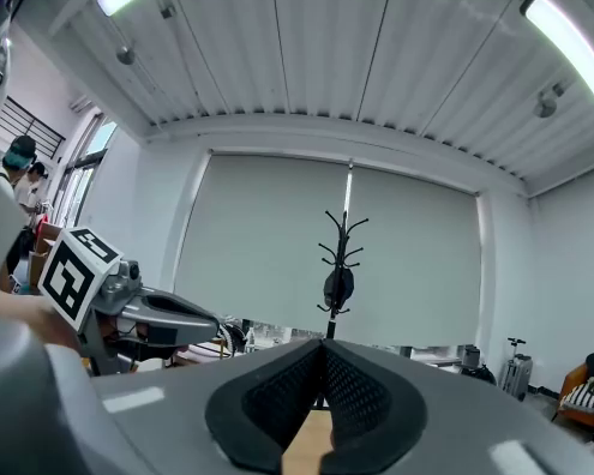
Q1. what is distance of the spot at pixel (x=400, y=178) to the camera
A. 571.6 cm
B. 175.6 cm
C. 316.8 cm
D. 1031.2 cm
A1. B

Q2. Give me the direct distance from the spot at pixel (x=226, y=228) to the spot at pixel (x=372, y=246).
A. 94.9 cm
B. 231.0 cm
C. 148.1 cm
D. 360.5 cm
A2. C

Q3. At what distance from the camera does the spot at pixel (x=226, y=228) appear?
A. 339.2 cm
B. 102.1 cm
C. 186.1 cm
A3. C

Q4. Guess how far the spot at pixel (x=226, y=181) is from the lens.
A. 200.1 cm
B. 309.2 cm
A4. A

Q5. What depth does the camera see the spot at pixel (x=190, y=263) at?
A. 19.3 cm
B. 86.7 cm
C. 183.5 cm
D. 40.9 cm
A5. C

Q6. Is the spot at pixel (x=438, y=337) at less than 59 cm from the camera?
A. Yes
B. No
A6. B

